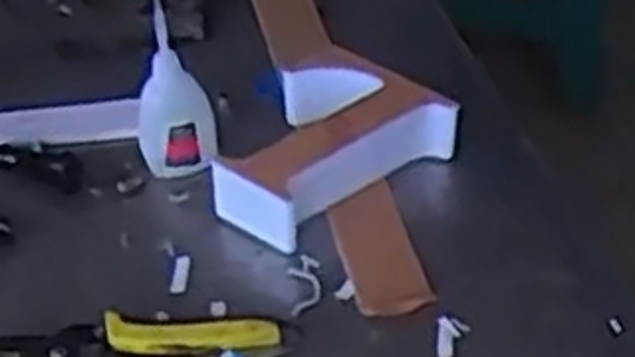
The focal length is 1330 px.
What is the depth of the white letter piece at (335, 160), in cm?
76.4
